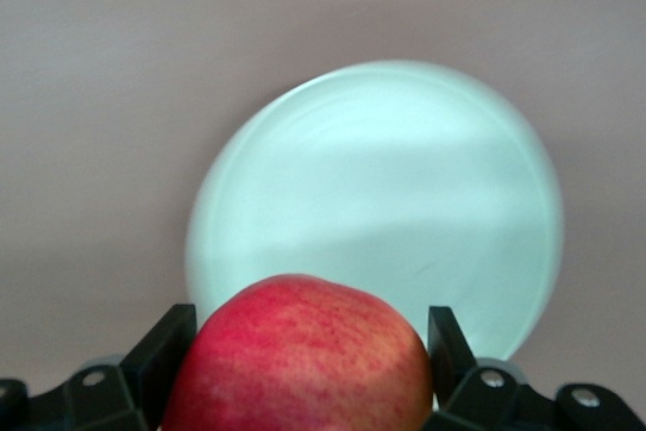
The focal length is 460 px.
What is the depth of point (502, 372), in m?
0.109
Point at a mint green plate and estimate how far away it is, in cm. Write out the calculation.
Pixel: (392, 179)
Opposite edges: (206, 179), (560, 223)
Span in the image = sqrt((560 - 206)^2 + (223 - 179)^2) = 357 px
Actual span: about 24.2 cm
Depth = focal length * actual span / span in the image = 460 * 24.2 / 357 = 31.2 cm
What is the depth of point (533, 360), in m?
0.331
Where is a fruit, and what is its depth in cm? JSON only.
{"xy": [303, 355], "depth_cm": 11.4}
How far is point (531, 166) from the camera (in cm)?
30.8
